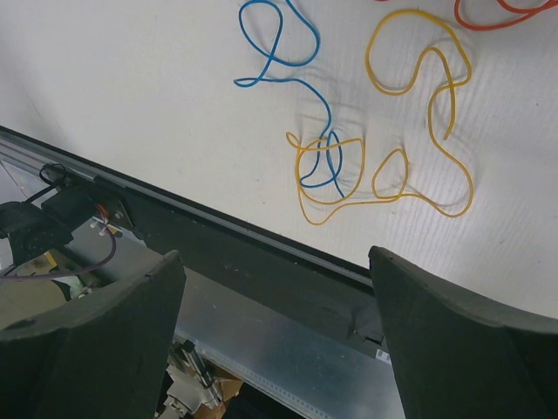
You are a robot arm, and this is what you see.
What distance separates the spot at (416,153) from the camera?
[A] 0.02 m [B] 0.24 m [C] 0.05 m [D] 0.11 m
B
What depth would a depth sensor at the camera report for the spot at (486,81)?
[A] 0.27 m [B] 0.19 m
B
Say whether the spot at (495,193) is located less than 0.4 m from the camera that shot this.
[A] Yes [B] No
A
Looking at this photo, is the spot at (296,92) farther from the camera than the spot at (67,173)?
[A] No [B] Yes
A
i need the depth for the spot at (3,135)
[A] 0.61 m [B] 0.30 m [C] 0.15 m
A
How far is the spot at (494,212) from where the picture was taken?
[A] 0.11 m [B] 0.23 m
B
